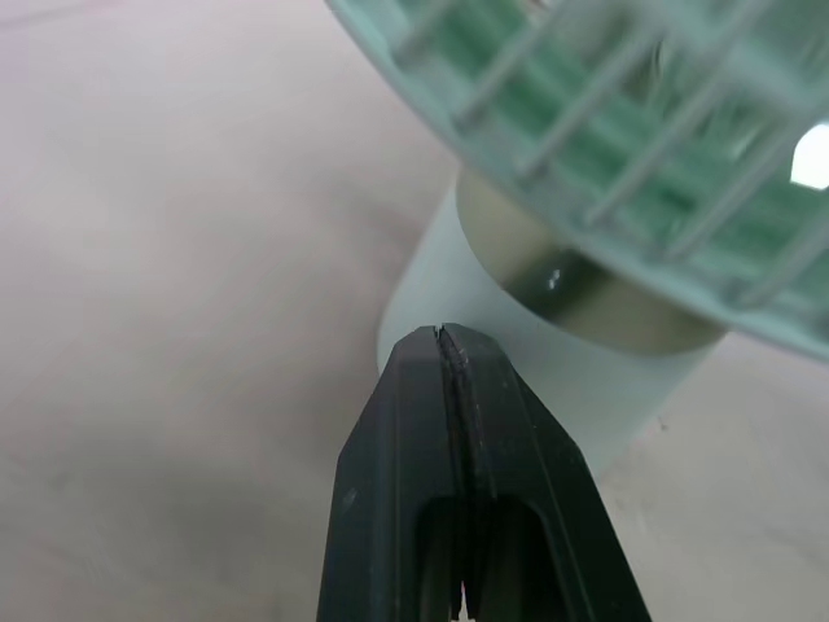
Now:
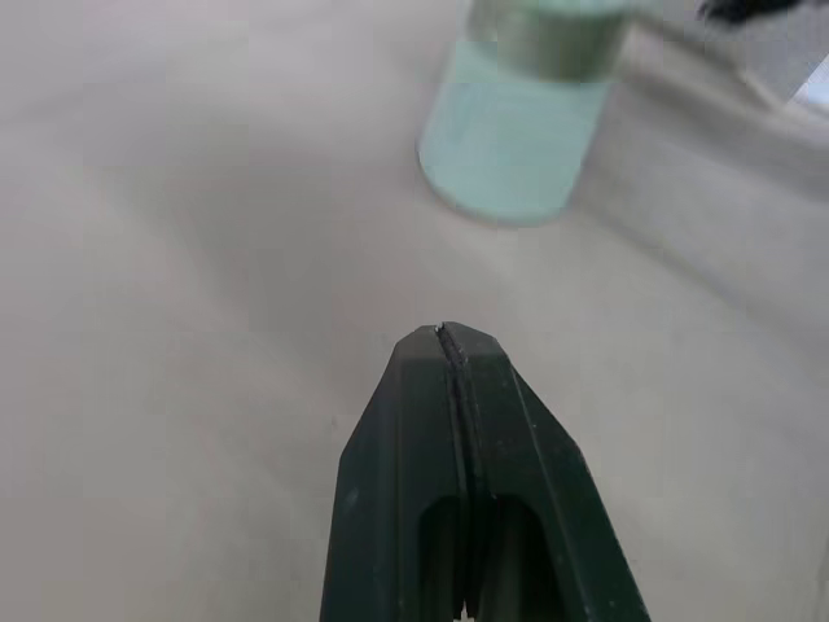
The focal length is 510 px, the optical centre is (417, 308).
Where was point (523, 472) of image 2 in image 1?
on the gripper
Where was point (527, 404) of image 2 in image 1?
on the gripper
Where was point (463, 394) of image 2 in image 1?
on the gripper
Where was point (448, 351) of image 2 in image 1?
on the gripper
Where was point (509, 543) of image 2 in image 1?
on the gripper
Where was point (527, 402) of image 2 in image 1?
on the gripper
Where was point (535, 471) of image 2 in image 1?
on the gripper
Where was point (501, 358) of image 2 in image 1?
on the gripper
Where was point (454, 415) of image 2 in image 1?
on the gripper
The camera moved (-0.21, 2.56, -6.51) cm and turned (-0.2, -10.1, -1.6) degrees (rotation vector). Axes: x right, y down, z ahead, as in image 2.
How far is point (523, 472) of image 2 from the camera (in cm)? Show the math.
Same point in image 1: it moves with the camera, so can't triangulate
Depth by eye ≈ 6.0 cm
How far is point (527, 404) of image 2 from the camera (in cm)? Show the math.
Same point in image 1: it moves with the camera, so can't triangulate
Depth by eye ≈ 6.9 cm
